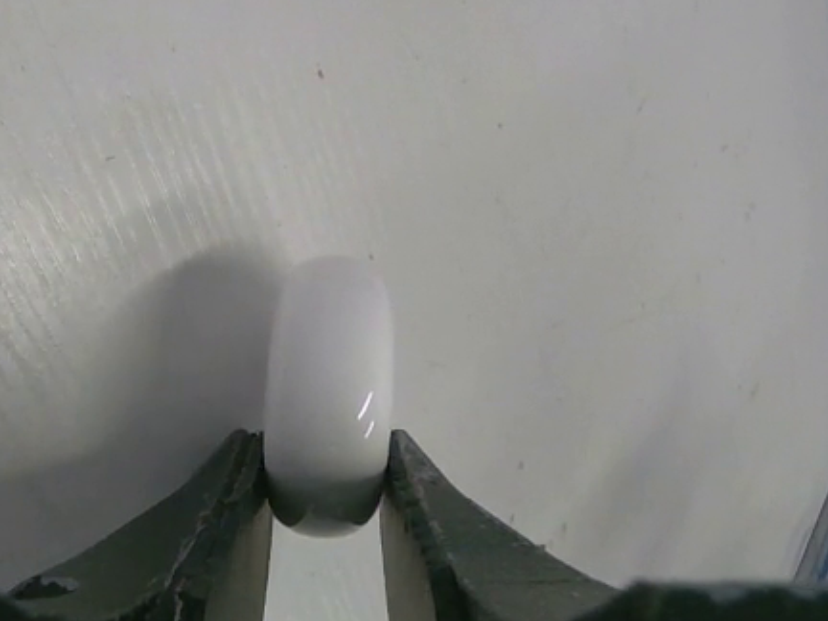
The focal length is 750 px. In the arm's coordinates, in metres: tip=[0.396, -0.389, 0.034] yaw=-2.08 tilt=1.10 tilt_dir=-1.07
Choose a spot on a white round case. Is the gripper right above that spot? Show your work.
White round case: pixel (328, 390)
Spot straight below the gripper: (281, 437)
Error right in the image: about -0.026 m (measured parallel to the ground, though from here the point appears right of the landing spot)
Error up in the image: about 0.014 m
Image right, in the arm's axes = (cos(yaw), sin(yaw)) = (cos(-2.08), sin(-2.08)) = (-0.487, -0.873)
Image up, in the arm's axes = (-sin(yaw), cos(yaw)) = (0.873, -0.487)
Move = error right * image right + error up * image up = -0.026 * (-0.487, -0.873) + 0.014 * (0.873, -0.487) = (0.025, 0.016) m
Goal = tip + move = (0.396, -0.389) + (0.025, 0.016) = (0.421, -0.373) m
Length of the move = sqrt(0.025^2 + 0.016^2) = 0.030 m
Lined up (within 0.02 m)? 0.030 >= 0.02, so no
